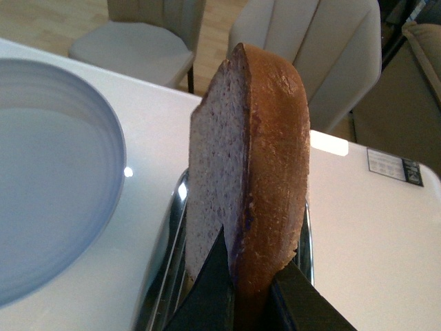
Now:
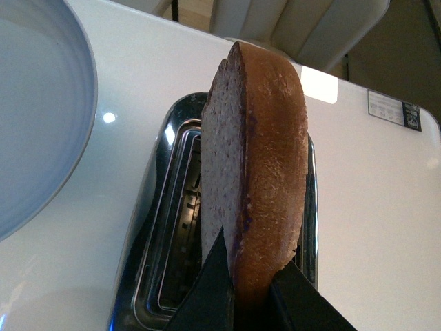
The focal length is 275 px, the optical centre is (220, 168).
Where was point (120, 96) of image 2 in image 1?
[139, 160]
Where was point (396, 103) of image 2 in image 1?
[396, 160]
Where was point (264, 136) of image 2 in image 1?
moved
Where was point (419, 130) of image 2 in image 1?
[421, 185]
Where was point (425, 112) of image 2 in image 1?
[425, 167]
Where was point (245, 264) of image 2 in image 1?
on the gripper
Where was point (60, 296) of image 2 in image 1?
out of view
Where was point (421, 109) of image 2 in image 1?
[421, 165]
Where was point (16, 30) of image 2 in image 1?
[69, 121]
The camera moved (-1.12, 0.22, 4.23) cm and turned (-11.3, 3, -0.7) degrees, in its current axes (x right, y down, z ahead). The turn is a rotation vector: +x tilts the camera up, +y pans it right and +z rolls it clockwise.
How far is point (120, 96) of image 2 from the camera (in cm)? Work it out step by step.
In image 1: (139, 160)
Lens distortion: small
Corrected for the turn = (139, 160) rotated by (11.3, -3, 0.7) degrees = (121, 103)
Shift in y = 103 − 96 = 7 px, too small to triangulate
Estimated depth ≈ 46.3 cm
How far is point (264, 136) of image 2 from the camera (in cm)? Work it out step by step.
In image 1: it moved, so can't triangulate
Estimated depth ≈ 7.2 cm
